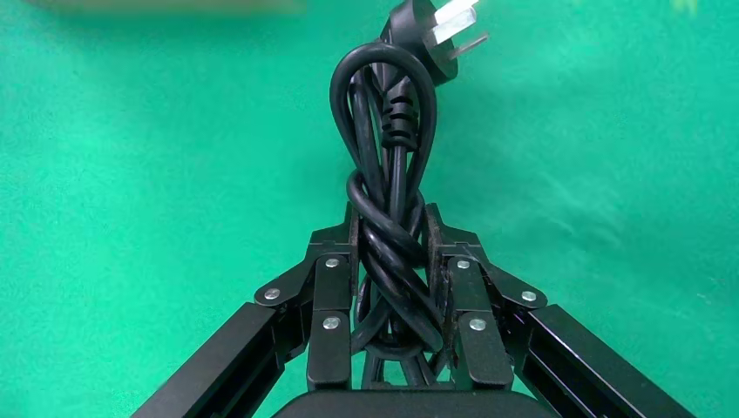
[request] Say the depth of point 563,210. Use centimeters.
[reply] That's 24.4 centimeters.
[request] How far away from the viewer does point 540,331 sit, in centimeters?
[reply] Point 540,331 sits about 9.7 centimeters away.
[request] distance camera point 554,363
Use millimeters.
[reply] I'd estimate 95 millimeters.
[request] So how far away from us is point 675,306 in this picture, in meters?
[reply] Somewhere near 0.231 meters.
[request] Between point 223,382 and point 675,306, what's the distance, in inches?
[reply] approx 10.5 inches
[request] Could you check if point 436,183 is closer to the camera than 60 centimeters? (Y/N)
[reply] Y
